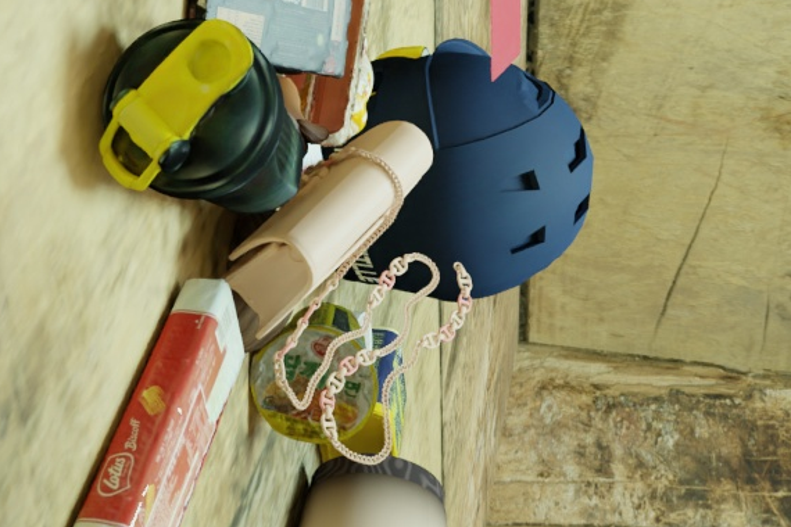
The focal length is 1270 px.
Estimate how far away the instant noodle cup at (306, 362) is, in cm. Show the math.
Opposite edges: (323, 303), (323, 444)
Real span ~ 11.5 cm
Apparent span = 444 - 303 = 141 px
Depth = focal length * real span / apparent span = 1270 * 11.5 / 141 = 103.6 cm
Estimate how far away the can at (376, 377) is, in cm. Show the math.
Opposite edges: (380, 328), (330, 459)
Real span ~ 14.1 cm
Apparent span = sqrt((380 - 330)**2 + (459 - 328)**2) = 140 px
Depth = focal length * real span / apparent span = 1270 * 14.1 / 140 = 127.9 cm
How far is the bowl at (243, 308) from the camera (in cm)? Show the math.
Opposite edges: (254, 213), (246, 351)
Real span ~ 10.4 cm
Apparent span = sqrt((254 - 246)**2 + (351 - 213)**2) = 138 px
Depth = focal length * real span / apparent span = 1270 * 10.4 / 138 = 95.7 cm
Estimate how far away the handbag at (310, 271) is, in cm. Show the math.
Opposite edges: (379, 124), (376, 466)
Real span ~ 24.0 cm
Apparent span = sqrt((379 - 376)**2 + (466 - 124)**2) = 342 px
Depth = focal length * real span / apparent span = 1270 * 24.0 / 342 = 89.1 cm
